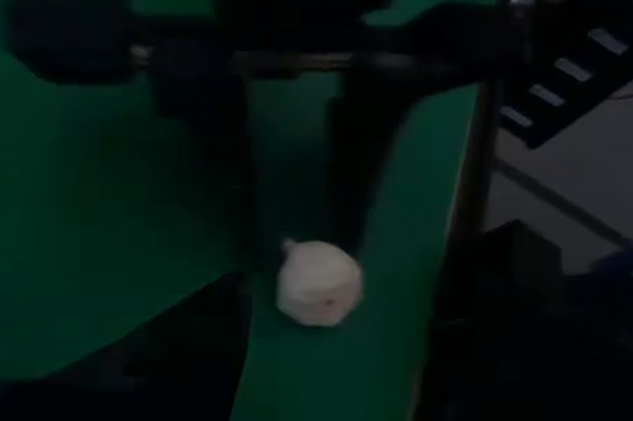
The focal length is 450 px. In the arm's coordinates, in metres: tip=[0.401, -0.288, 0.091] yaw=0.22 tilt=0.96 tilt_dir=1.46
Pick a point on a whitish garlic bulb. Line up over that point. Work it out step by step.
Whitish garlic bulb: at (319, 273)
Going straight down, the gripper lands at: (258, 364)
Offset right in the image ≈ 0.015 m
Offset up in the image ≈ 0.031 m
Image right, in the arm's axes = (cos(yaw), sin(yaw)) = (cos(0.22), sin(0.22)) = (0.976, 0.218)
Image up, in the arm's axes = (-sin(yaw), cos(yaw)) = (-0.218, 0.976)
Move = offset right × image right + offset up × image up = 0.015 × (0.976, 0.218) + 0.031 × (-0.218, 0.976) = (0.008, 0.034) m
New position = tip + move = (0.401, -0.288) + (0.008, 0.034) = (0.409, -0.254) m
Distance to move = √(0.008² + 0.034²) = 0.035 m
Lined up already (within 0.02 m)? 0.035 ≥ 0.02, so no
